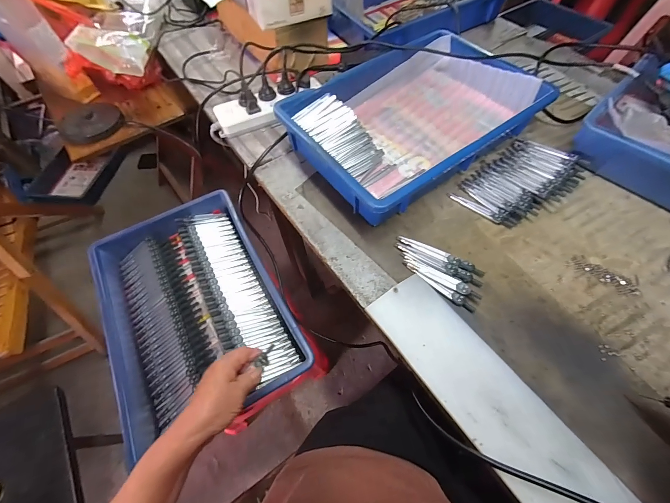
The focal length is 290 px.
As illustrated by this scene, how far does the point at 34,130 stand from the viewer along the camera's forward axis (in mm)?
1324

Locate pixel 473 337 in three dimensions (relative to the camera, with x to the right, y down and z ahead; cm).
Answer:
(17.6, 10.9, 36.4)

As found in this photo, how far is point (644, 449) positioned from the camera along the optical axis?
0.999ft

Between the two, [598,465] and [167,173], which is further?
[167,173]

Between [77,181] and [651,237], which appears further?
[77,181]

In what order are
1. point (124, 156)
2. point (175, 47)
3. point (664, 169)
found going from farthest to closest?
point (124, 156)
point (175, 47)
point (664, 169)

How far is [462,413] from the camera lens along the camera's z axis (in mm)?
322

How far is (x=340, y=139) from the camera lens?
0.486m

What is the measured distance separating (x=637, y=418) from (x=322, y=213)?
46.4 centimetres

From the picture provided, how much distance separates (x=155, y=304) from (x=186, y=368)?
15.4cm

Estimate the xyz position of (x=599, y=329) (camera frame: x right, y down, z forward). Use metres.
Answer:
(0.345, 0.102, 0.371)

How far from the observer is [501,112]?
56.4 centimetres

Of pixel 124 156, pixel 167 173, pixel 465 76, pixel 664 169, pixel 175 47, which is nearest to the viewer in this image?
pixel 664 169

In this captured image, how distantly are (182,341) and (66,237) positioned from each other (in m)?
1.104

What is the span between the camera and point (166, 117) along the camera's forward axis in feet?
2.431

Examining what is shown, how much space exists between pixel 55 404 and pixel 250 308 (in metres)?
0.324

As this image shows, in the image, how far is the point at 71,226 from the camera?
119.8 cm

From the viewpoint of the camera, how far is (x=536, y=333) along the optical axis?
372mm

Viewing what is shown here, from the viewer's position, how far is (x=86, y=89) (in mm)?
749

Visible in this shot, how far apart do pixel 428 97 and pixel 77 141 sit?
31.72 inches

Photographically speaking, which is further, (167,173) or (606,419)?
(167,173)

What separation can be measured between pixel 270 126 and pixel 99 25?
54.7 cm

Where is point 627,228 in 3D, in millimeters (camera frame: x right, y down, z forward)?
(462, -36, 450)
